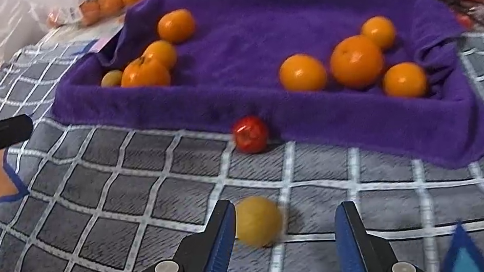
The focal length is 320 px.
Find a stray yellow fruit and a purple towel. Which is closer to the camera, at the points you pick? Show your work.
Stray yellow fruit: pixel (259, 222), depth ≈ 15.8 cm
Purple towel: pixel (249, 32), depth ≈ 32.6 cm
Comparison: 15.8 < 32.6
Answer: stray yellow fruit
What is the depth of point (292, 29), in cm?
32.2
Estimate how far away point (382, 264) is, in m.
0.080
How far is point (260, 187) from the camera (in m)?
0.195
